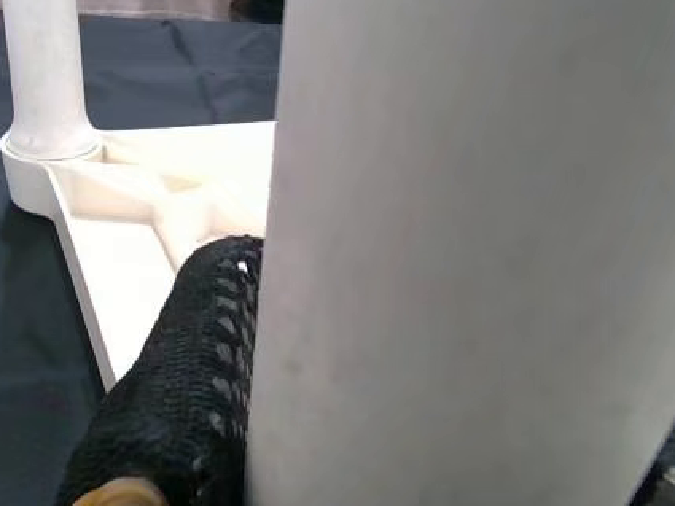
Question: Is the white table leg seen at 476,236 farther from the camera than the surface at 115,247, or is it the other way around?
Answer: the surface at 115,247

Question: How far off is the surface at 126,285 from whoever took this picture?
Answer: 30 cm

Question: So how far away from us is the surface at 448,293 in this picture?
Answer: 6 cm

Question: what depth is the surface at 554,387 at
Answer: 6 cm

